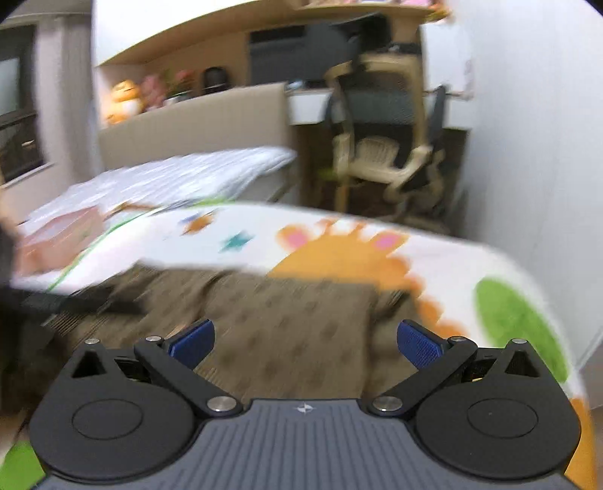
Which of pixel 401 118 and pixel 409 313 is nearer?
pixel 409 313

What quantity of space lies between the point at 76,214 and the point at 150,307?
55.6cm

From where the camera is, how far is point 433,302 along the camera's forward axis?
267mm

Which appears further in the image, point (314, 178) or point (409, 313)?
point (314, 178)

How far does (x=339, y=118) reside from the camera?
1.238 m

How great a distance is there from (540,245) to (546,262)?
0.060m

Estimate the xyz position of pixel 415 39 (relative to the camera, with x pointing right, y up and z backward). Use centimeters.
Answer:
(71.6, 139.4, -133.1)

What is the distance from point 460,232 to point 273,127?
118.3 cm

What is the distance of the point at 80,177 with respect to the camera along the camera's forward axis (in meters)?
2.064

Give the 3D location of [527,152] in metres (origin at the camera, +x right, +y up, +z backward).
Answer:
(0.737, 0.333, -0.672)

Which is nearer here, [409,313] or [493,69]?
[409,313]

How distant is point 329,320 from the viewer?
8.29 inches

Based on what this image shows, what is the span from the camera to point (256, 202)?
99.4 cm

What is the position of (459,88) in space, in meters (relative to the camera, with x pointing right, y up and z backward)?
(0.829, 0.885, -1.154)

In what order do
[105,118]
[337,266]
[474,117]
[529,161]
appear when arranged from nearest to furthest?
1. [337,266]
2. [529,161]
3. [474,117]
4. [105,118]

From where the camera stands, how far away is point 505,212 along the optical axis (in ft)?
2.896

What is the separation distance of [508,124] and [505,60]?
0.855ft

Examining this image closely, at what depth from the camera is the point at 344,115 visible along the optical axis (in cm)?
119.9

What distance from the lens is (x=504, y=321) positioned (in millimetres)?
232

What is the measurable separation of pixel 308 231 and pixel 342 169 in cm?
92.6

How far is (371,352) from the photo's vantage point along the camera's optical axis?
0.207 m

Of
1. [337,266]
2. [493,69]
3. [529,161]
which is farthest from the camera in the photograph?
[493,69]

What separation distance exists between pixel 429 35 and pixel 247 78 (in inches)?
49.08
